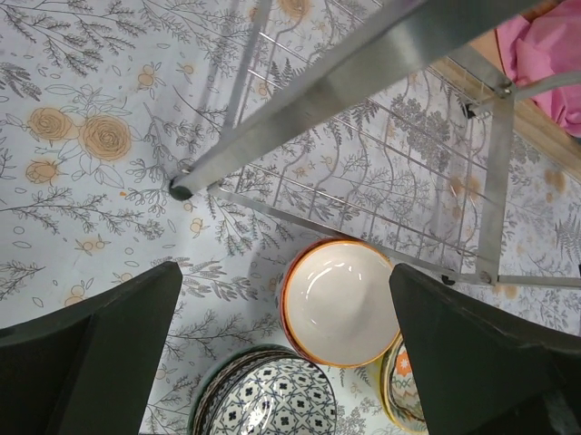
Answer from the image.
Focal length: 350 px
Q: Would the point at column 428, row 189 be farther from the viewpoint than the point at column 329, row 261? (yes/no)
A: yes
Q: Report the depth value at the point at column 454, row 106. Tell me briefly.
A: Somewhere near 52.7 centimeters.
Q: which is nearer, the point at column 15, row 179 or the point at column 324, row 163
Tell me briefly.
A: It's the point at column 15, row 179.
Q: Compute the depth of the point at column 309, row 153 in camera coordinates. Tell me briefly.
A: It's roughly 39.5 centimeters from the lens.
Q: I'd like the distance from the camera to the point at column 477, row 133. Tell me briefly.
A: Approximately 55.1 centimeters.
